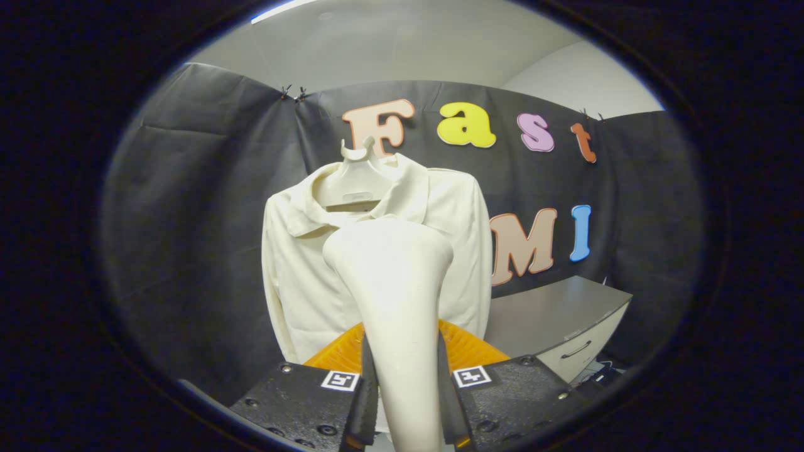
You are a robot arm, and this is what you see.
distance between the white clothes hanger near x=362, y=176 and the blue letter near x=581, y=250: 1.049 m
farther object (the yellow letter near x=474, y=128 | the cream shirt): the yellow letter
